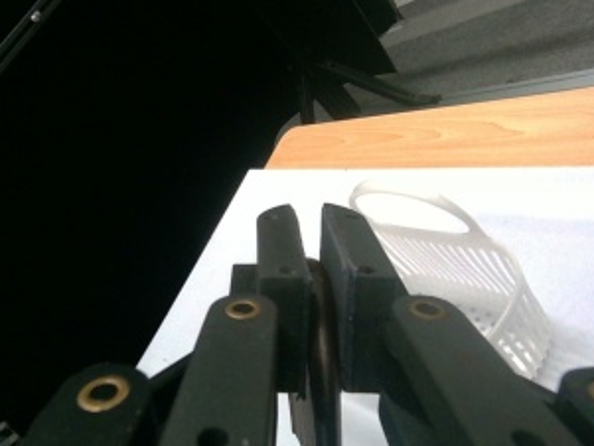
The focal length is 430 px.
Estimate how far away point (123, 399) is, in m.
0.06
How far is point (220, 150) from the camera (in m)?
1.42
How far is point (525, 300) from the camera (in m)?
0.23
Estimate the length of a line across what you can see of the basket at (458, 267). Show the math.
True span: about 14.5 cm
Edges: (362, 183), (545, 349)
Span in the image = sqrt((545 - 362)^2 + (349 - 183)^2) = 247 px
